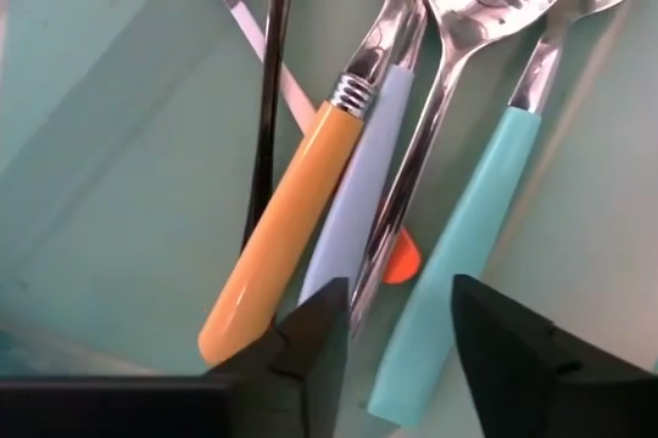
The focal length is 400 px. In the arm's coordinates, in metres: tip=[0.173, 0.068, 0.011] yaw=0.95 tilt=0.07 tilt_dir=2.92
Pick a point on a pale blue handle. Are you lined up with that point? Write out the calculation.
Pale blue handle: pixel (356, 183)
Going straight down, the gripper lands at: (397, 263)
Gap right in the picture: about -0.013 m
Gap up in the picture: about 0.027 m
Picture right, in the arm's axes = (cos(yaw), sin(yaw)) = (cos(0.95), sin(0.95)) = (0.582, 0.813)
Picture up, in the arm's axes = (-sin(yaw), cos(yaw)) = (-0.813, 0.582)
Move = gap right * picture right + gap up * picture up = -0.013 * (0.582, 0.813) + 0.027 * (-0.813, 0.582) = (-0.030, 0.005) m
New position = tip + move = (0.173, 0.068) + (-0.030, 0.005) = (0.143, 0.073) m
Length of the move = sqrt((-0.030)^2 + 0.005^2) = 0.030 m
Lined up (within 0.02 m)? 0.030 >= 0.02, so no
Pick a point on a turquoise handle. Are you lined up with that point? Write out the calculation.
Turquoise handle: pixel (459, 257)
Going straight down, the gripper lands at: (397, 263)
Gap right in the picture: about 0.019 m
Gap up in the picture: about 0.004 m
Picture right, in the arm's axes = (cos(yaw), sin(yaw)) = (cos(0.95), sin(0.95)) = (0.582, 0.813)
Picture up, in the arm's axes = (-sin(yaw), cos(yaw)) = (-0.813, 0.582)
Move = gap right * picture right + gap up * picture up = 0.019 * (0.582, 0.813) + 0.004 * (-0.813, 0.582) = (0.008, 0.018) m
New position = tip + move = (0.173, 0.068) + (0.008, 0.018) = (0.181, 0.086) m
Length of the move = sqrt(0.008^2 + 0.018^2) = 0.01970 m
Lined up (within 0.02 m)? 0.01970 < 0.02, so yes
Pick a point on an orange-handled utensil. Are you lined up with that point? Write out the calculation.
Orange-handled utensil: pixel (271, 231)
Going straight down, the gripper lands at: (397, 263)
Gap right in the picture: about -0.037 m
Gap up in the picture: about 0.015 m
Picture right, in the arm's axes = (cos(yaw), sin(yaw)) = (cos(0.95), sin(0.95)) = (0.582, 0.813)
Picture up, in the arm's axes = (-sin(yaw), cos(yaw)) = (-0.813, 0.582)
Move = gap right * picture right + gap up * picture up = -0.037 * (0.582, 0.813) + 0.015 * (-0.813, 0.582) = (-0.034, -0.021) m
New position = tip + move = (0.173, 0.068) + (-0.034, -0.021) = (0.139, 0.047) m
Length of the move = sqrt((-0.034)^2 + (-0.021)^2) = 0.040 m
Lined up (within 0.02 m)? 0.040 >= 0.02, so no
